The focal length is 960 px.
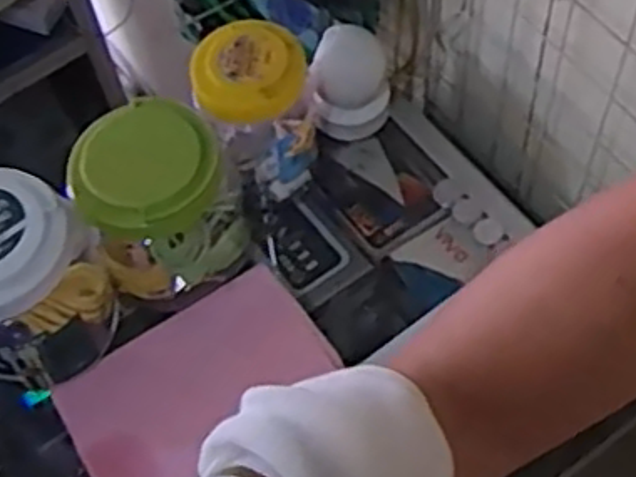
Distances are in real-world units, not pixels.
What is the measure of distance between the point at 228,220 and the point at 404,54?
0.320m

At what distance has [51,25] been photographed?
1.666m

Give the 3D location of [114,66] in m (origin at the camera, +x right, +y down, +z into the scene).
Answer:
(-0.371, -0.315, 1.748)

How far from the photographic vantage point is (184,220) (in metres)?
0.755

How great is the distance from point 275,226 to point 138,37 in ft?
3.061

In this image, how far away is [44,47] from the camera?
5.430 feet

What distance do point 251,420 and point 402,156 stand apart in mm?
629

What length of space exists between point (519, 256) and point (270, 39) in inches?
19.62

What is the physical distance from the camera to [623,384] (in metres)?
0.312

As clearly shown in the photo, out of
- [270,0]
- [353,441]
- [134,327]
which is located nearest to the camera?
[353,441]

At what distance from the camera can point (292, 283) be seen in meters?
0.897

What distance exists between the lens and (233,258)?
0.826 metres

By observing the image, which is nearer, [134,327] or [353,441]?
[353,441]

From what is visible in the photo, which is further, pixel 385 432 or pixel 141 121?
pixel 141 121

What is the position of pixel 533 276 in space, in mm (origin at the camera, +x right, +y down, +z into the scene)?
(69, 12, 307)

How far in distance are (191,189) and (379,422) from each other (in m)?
0.469

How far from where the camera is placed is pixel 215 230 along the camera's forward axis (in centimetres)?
79.2

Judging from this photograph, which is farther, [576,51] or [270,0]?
[270,0]

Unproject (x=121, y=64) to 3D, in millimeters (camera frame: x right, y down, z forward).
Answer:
(-360, -319, 1755)

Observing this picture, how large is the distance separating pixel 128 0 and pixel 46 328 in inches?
41.01

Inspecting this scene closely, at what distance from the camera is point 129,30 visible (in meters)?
1.697

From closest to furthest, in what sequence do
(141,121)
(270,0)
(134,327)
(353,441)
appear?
1. (353,441)
2. (141,121)
3. (134,327)
4. (270,0)

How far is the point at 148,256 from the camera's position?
763mm
